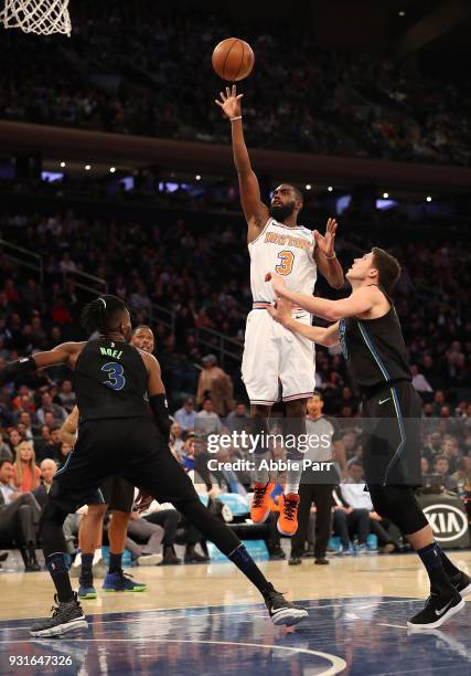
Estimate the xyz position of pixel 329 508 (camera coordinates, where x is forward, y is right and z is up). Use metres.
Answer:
(12.73, 1.15, -2.10)

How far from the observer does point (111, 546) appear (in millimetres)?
9562

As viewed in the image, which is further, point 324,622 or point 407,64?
point 407,64

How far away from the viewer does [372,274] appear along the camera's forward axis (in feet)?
22.9

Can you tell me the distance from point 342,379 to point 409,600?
1348 cm

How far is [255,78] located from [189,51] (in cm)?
202

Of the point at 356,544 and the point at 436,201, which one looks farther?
the point at 436,201

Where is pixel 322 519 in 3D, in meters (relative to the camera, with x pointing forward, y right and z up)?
(12.76, 1.07, -2.24)

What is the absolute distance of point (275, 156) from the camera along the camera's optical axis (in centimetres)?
2794

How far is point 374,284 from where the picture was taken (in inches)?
276

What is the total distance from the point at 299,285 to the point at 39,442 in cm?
740

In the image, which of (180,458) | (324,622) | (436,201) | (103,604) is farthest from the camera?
(436,201)

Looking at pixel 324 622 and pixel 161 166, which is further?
pixel 161 166

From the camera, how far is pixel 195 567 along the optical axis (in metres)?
12.5

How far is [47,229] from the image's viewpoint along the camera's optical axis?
78.8ft

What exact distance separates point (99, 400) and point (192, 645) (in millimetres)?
1616

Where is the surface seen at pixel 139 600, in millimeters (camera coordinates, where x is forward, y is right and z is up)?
(8906, -826, -2255)

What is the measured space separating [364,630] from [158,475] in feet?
5.65

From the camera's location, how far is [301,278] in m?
7.73

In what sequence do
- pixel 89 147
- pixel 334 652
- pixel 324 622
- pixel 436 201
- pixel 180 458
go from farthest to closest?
pixel 436 201, pixel 89 147, pixel 180 458, pixel 324 622, pixel 334 652

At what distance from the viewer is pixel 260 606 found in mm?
8305

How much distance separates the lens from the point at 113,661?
18.9ft

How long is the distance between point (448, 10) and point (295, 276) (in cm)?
2956
